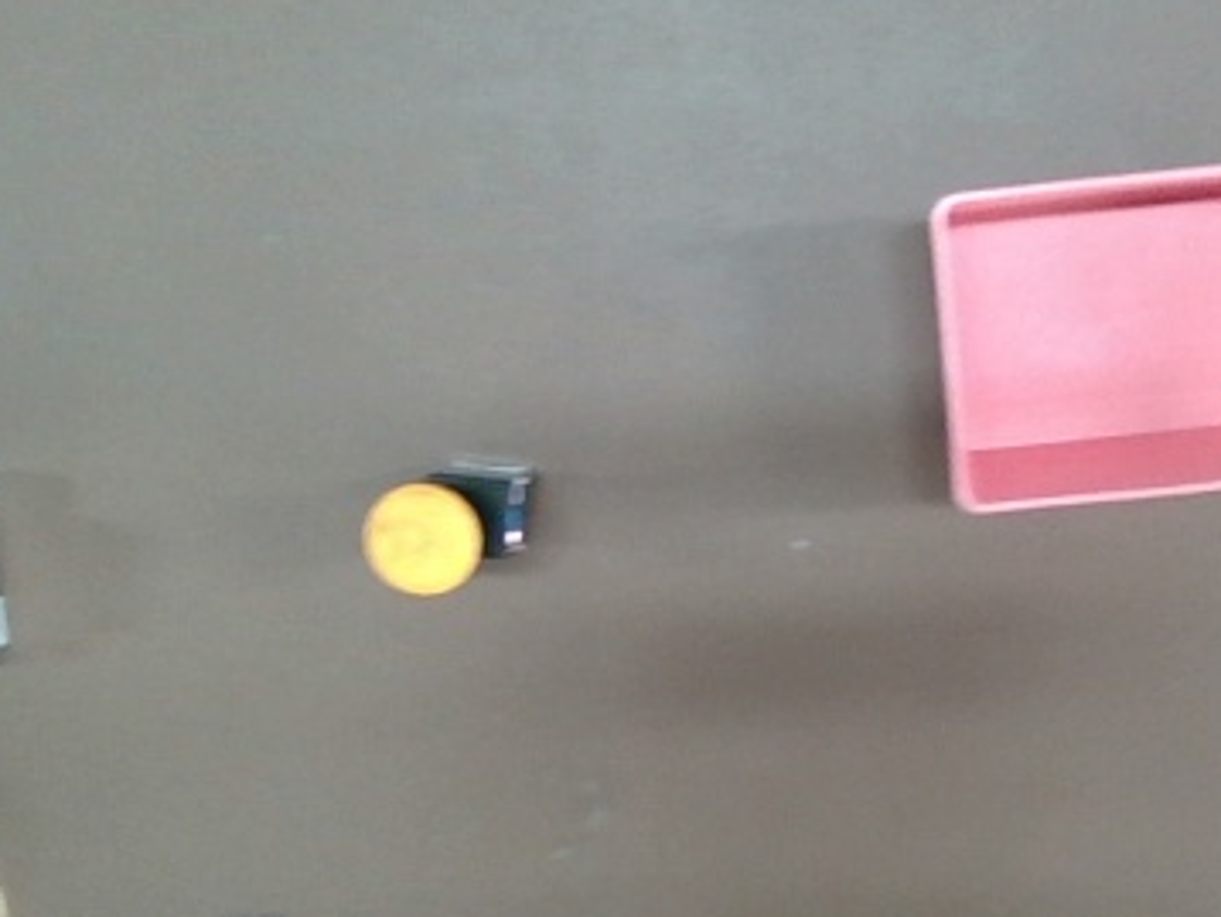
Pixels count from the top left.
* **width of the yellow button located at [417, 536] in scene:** 3.9 centimeters
